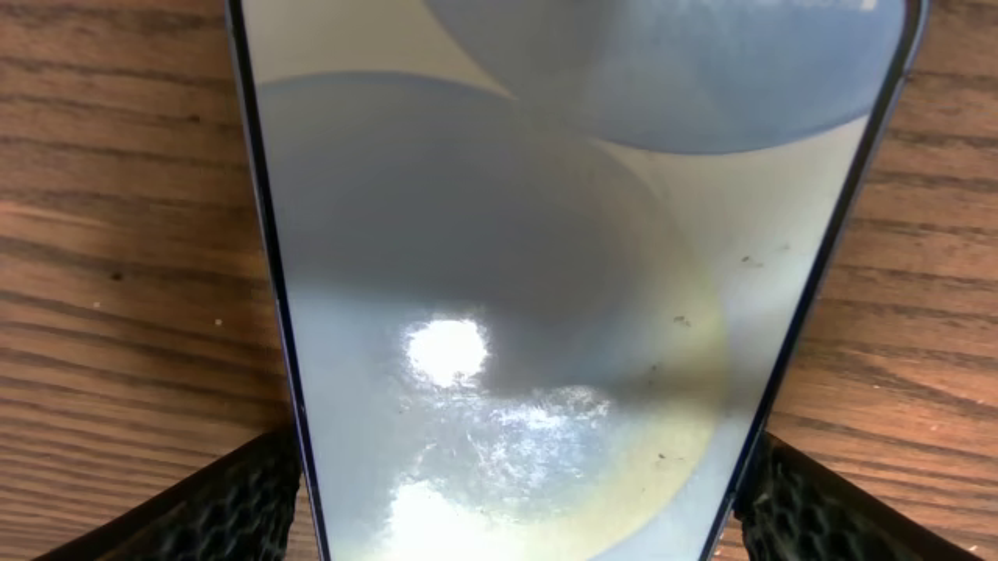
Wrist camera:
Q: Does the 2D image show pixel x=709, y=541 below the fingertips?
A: Yes.
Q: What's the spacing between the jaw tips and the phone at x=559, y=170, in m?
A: 0.057 metres.
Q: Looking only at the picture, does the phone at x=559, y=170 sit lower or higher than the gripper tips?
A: Higher.
